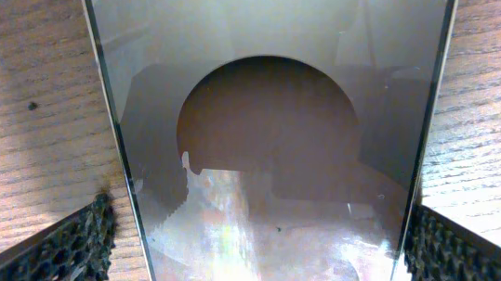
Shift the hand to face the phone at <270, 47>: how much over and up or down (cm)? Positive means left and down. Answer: -0.2, -5.6
